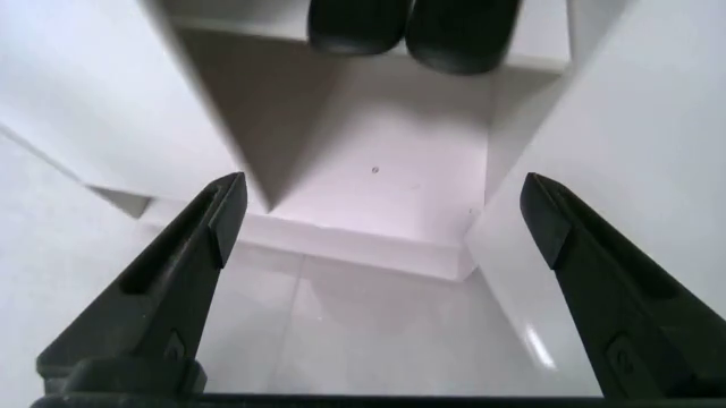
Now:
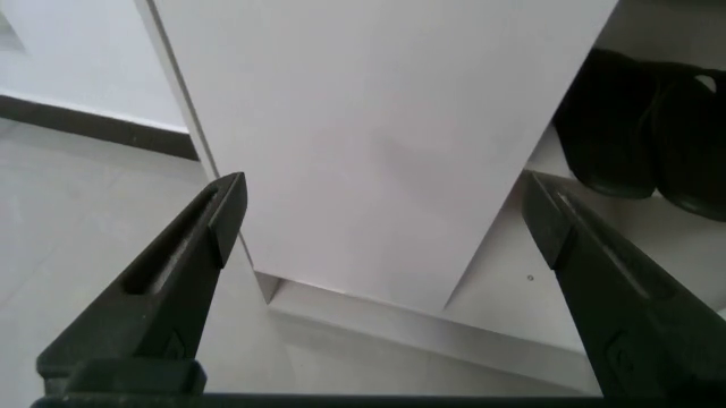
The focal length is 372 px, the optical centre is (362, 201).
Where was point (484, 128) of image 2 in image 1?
out of view
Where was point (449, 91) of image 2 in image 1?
out of view
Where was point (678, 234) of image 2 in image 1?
[507, 110]
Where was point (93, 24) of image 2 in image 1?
out of view
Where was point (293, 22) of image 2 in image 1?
out of view
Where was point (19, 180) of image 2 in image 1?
out of view
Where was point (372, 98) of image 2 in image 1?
out of view
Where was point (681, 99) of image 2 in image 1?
out of view
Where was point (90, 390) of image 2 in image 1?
on the gripper
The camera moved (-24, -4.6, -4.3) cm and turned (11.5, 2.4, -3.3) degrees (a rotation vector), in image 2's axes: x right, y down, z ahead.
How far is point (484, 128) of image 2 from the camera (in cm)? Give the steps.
Match in image 1: out of view, so can't triangulate
Depth ≈ 25.8 cm
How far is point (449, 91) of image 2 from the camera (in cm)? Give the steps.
Match in image 1: out of view, so can't triangulate
Depth ≈ 24.3 cm
